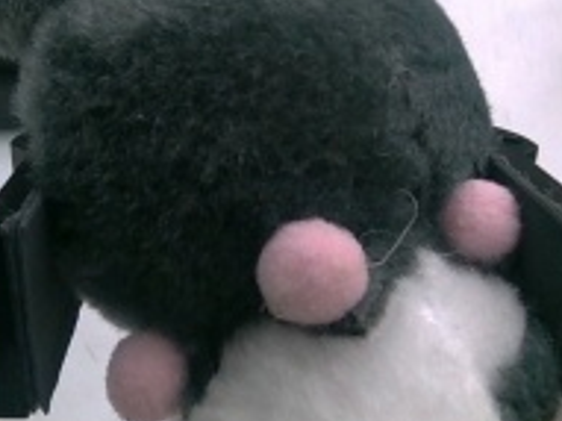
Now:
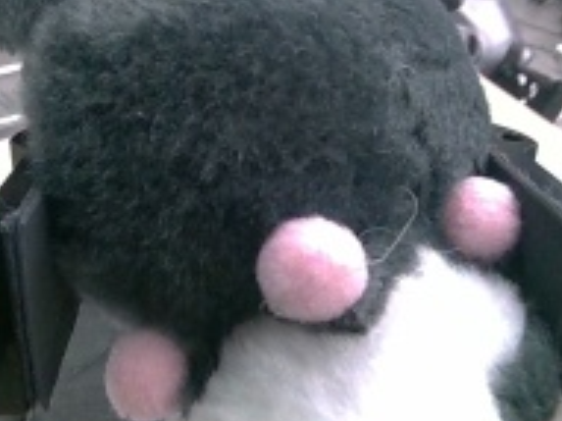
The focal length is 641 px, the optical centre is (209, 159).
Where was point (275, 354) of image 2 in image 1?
moved
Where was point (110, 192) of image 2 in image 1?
moved
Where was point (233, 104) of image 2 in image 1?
moved
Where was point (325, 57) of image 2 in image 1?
moved
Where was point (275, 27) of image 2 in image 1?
moved
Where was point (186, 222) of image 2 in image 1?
moved
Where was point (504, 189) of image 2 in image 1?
on the gripper
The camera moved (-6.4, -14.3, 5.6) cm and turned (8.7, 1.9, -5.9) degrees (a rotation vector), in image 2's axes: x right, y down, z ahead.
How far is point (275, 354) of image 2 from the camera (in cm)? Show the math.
In image 1: it moved, so can't triangulate
Estimated depth ~ 7.4 cm
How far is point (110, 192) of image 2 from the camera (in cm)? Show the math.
In image 1: it moved, so can't triangulate
Estimated depth ~ 8.0 cm
